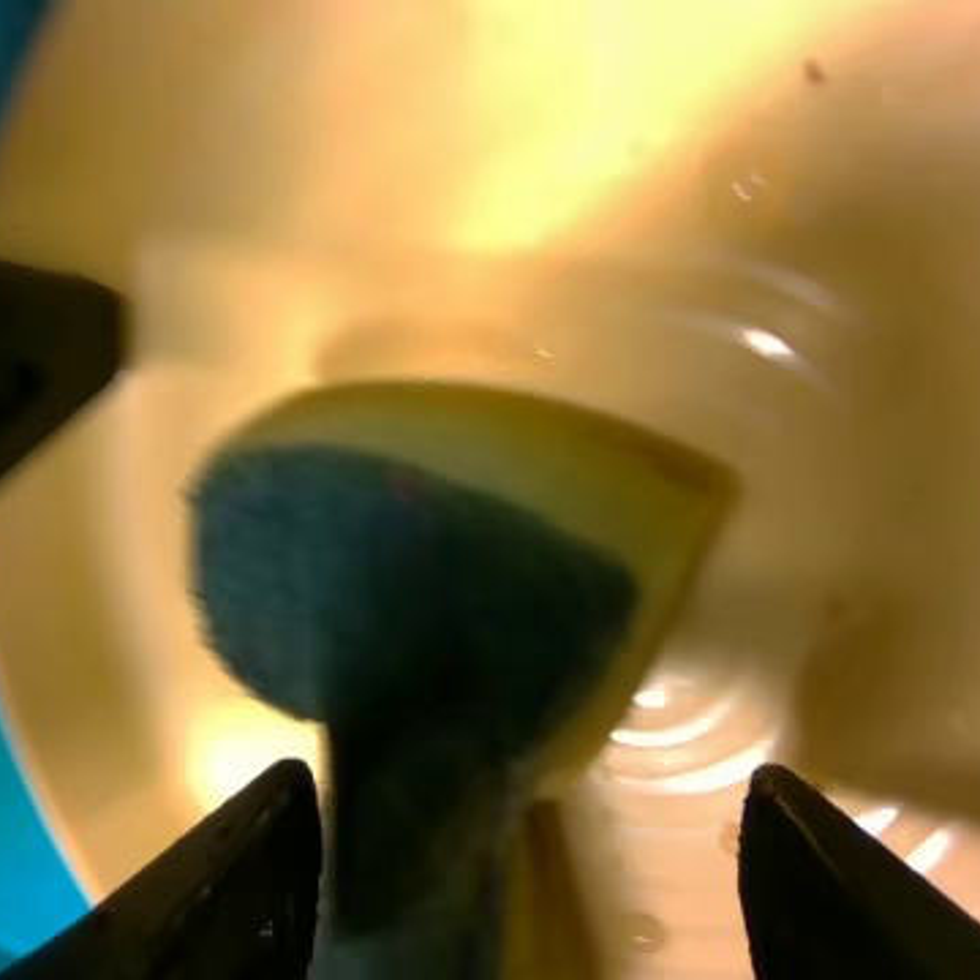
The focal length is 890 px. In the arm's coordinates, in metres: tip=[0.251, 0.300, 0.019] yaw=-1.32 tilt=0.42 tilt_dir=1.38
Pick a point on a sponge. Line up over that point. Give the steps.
Sponge: at (439, 570)
Where the gripper would land: (523, 810)
Offset right in the image ≈ -0.011 m
Offset up in the image ≈ 0.025 m
Image right, in the arm's axes = (cos(yaw), sin(yaw)) = (cos(-1.32), sin(-1.32)) = (0.248, -0.969)
Image up, in the arm's axes = (-sin(yaw), cos(yaw)) = (0.969, 0.248)
Move = offset right × image right + offset up × image up = -0.011 × (0.248, -0.969) + 0.025 × (0.969, 0.248) = (0.021, 0.017) m
New position = tip + move = (0.251, 0.300) + (0.021, 0.017) = (0.272, 0.317) m
Length of the move = √(0.021² + 0.017²) = 0.027 m
Lined up to begin with (within 0.02 m)? 0.027 ≥ 0.02, so no
